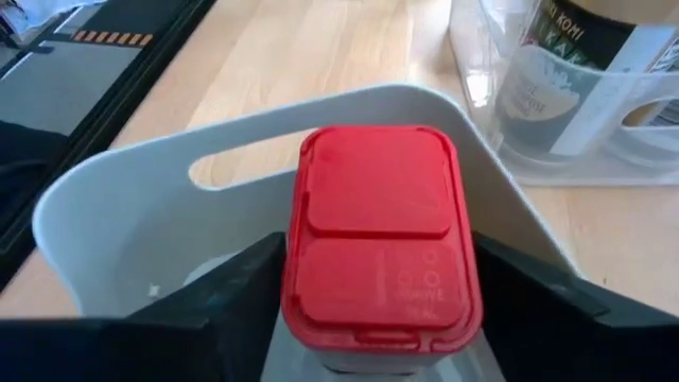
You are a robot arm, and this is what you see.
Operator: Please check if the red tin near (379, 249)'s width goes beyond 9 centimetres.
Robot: No.
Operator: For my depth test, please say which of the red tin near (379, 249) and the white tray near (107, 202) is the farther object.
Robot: the white tray
